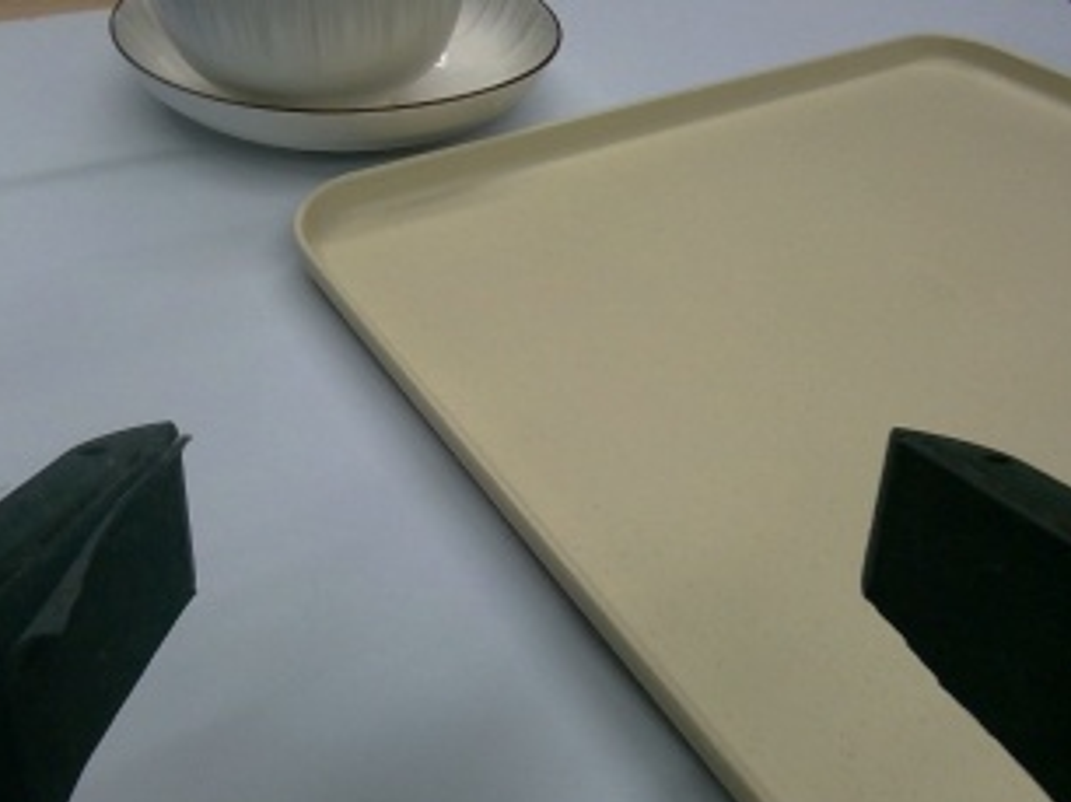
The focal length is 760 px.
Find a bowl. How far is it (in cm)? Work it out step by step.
Position in the image: (292, 50)
Opposite edges: (180, 50), (442, 50)
Apparent size = 442 − 180 = 262 px
True size ≈ 9.0 cm
Distance from the camera = focal length × true size / apparent size = 760 × 9.0 / 262 = 26.1 cm
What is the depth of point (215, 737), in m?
0.145
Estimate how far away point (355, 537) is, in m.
0.178
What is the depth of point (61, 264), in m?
0.241
